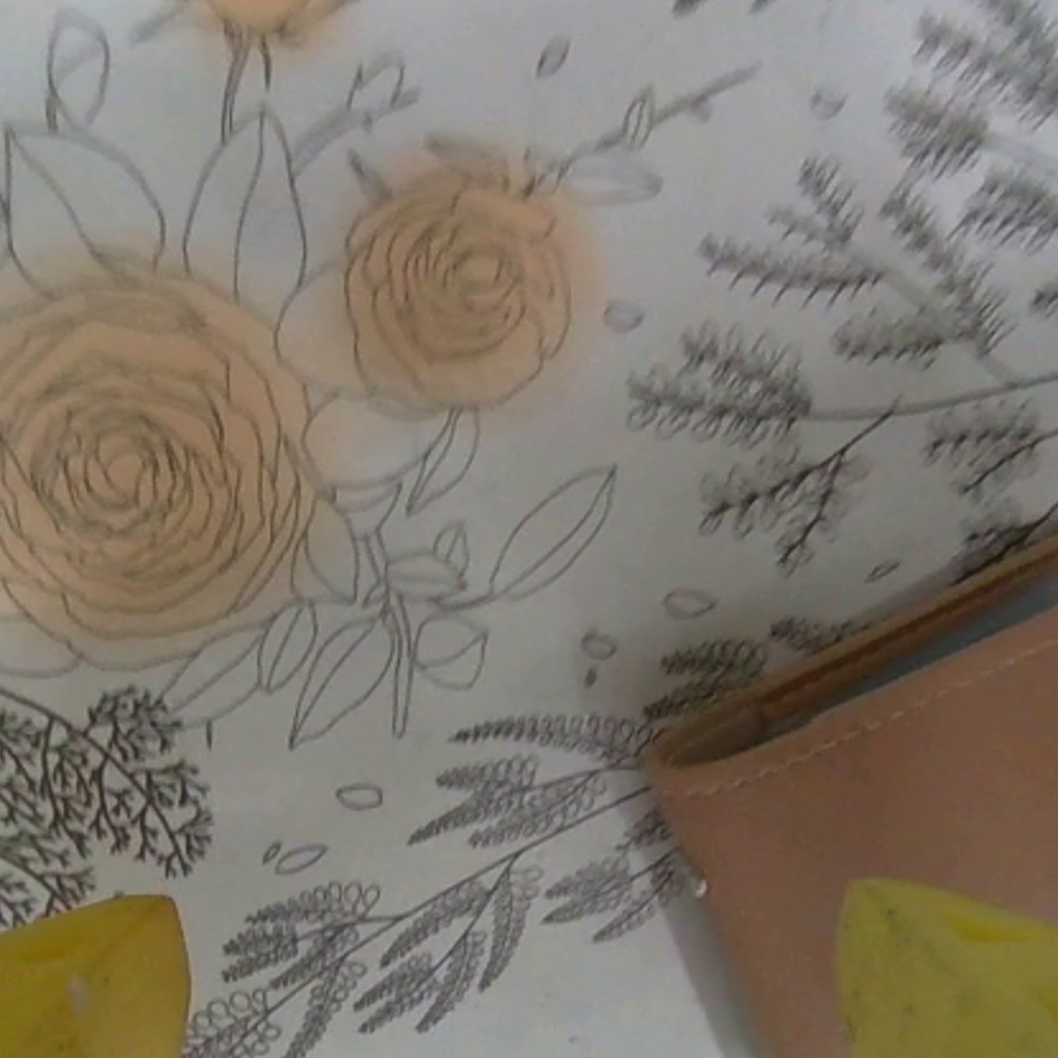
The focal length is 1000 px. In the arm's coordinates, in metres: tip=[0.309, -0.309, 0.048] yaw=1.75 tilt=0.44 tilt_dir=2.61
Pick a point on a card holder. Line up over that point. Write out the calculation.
Card holder: at (1031, 750)
Where the gripper would land: (435, 824)
Gap right in the picture ≈ 0.069 m
Gap up in the picture ≈ 0.009 m
Picture right, in the arm's axes = (cos(yaw), sin(yaw)) = (cos(1.75), sin(1.75)) = (-0.178, 0.984)
Picture up, in the arm's axes = (-sin(yaw), cos(yaw)) = (-0.984, -0.178)
Move = gap right * picture right + gap up * picture up = 0.069 * (-0.178, 0.984) + 0.009 * (-0.984, -0.178) = (-0.021, 0.066) m
New position = tip + move = (0.309, -0.309) + (-0.021, 0.066) = (0.288, -0.243) m
Length of the move = sqrt((-0.021)^2 + 0.066^2) = 0.069 m
Lined up to begin with (within 0.02 m)? 0.069 >= 0.02, so no
